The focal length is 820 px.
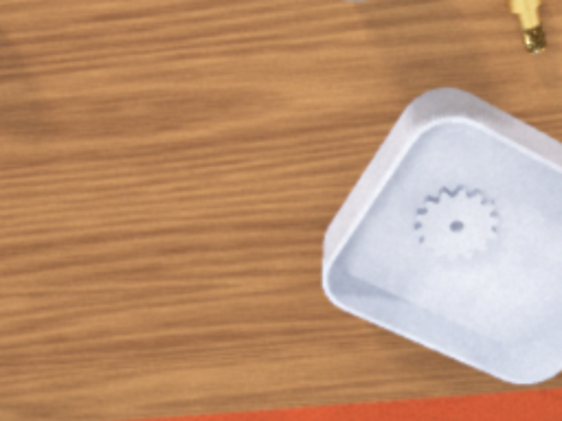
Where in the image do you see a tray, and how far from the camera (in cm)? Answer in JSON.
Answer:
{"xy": [521, 272], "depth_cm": 52.0}

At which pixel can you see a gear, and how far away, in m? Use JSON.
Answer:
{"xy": [455, 211], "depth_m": 0.491}

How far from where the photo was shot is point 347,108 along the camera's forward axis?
47.3 centimetres

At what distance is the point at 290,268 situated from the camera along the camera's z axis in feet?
1.760

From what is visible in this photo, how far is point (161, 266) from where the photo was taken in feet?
1.783

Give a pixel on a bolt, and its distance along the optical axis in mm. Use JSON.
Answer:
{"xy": [527, 14], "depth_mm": 419}

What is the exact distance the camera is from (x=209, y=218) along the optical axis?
52.0cm

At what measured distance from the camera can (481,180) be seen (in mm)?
487
